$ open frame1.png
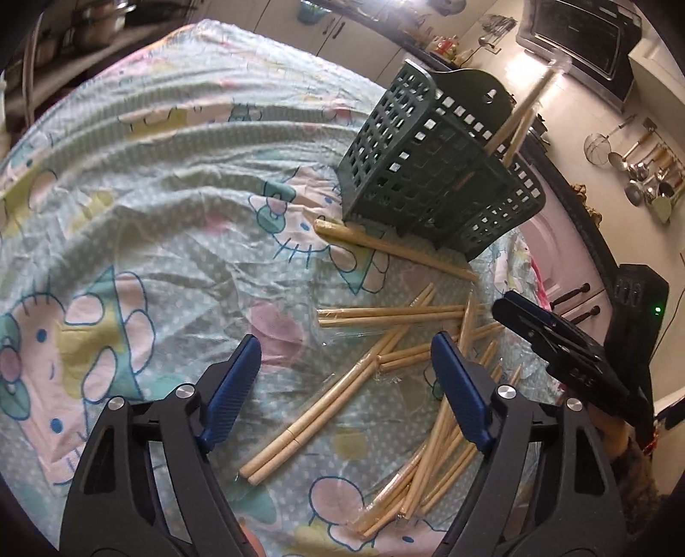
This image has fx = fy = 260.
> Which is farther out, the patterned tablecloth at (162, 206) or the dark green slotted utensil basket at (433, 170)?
the dark green slotted utensil basket
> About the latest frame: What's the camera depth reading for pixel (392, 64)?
1202 millimetres
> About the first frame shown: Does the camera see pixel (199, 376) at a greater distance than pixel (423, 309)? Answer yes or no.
no
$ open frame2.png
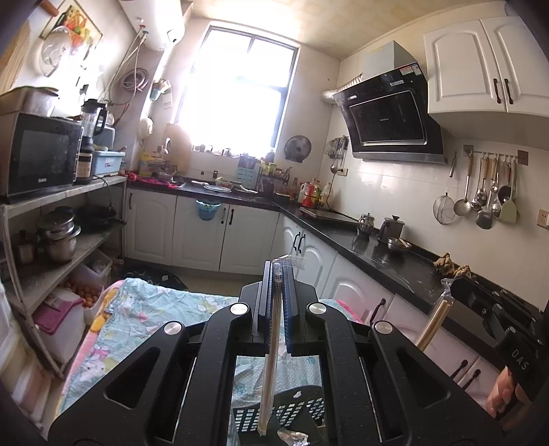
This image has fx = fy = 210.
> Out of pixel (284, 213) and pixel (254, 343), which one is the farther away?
pixel (284, 213)
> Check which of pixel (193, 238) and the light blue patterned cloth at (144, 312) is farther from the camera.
pixel (193, 238)
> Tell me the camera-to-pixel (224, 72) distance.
1881 millimetres
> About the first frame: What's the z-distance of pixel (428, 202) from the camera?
203 millimetres
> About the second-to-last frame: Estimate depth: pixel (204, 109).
177 millimetres
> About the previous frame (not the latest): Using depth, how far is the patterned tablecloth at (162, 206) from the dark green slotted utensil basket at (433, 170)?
180 millimetres
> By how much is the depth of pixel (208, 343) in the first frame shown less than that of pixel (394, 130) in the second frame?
1021 millimetres
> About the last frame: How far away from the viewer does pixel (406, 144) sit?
1091 millimetres
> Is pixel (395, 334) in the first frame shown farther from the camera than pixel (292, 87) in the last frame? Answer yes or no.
no
